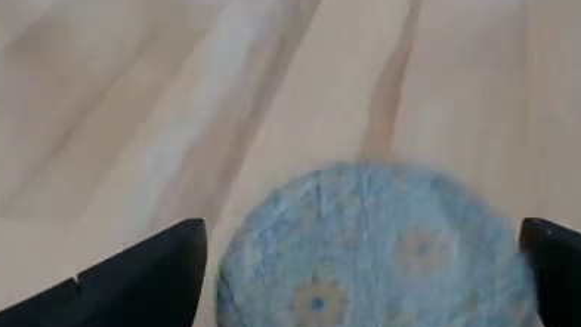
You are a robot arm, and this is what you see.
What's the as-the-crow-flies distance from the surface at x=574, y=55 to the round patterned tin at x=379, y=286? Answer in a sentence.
The real-world distance between the surface at x=574, y=55 and the round patterned tin at x=379, y=286 is approximately 15.7 centimetres.
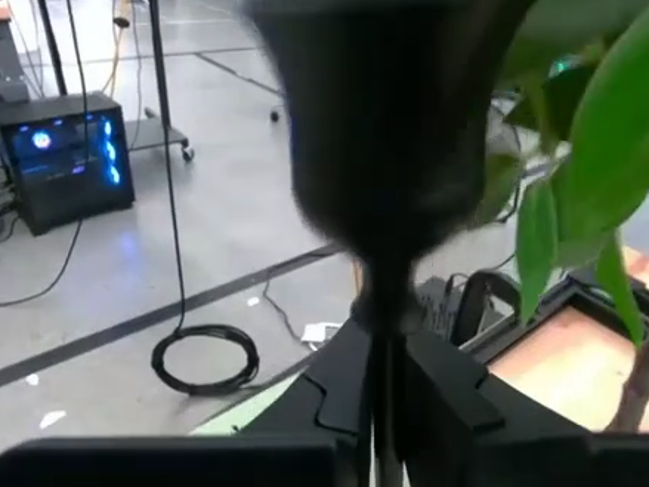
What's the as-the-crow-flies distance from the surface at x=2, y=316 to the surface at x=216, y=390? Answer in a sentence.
The real-world distance between the surface at x=2, y=316 and the surface at x=216, y=390 is approximately 83.5 centimetres.
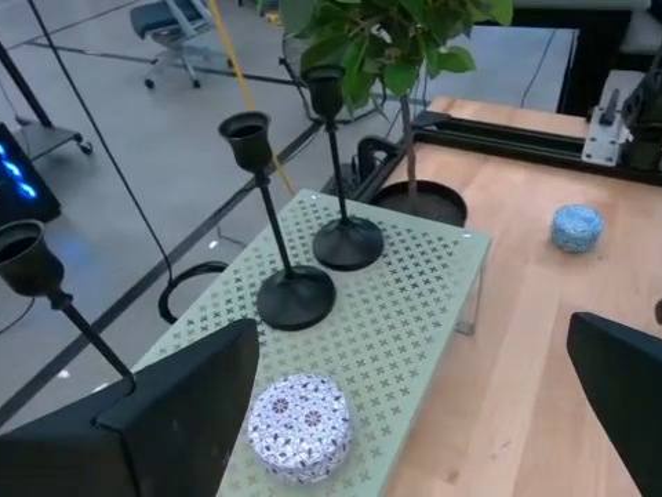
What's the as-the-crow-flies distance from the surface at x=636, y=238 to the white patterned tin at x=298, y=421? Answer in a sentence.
The real-world distance between the surface at x=636, y=238 and the white patterned tin at x=298, y=421 is approximately 54.0 centimetres.
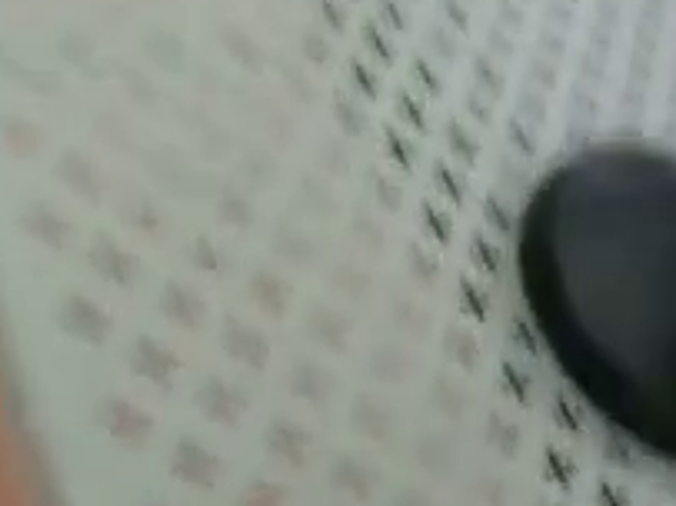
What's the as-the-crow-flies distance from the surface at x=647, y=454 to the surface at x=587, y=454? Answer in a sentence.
The real-world distance between the surface at x=647, y=454 and the surface at x=587, y=454 is approximately 1.3 centimetres.
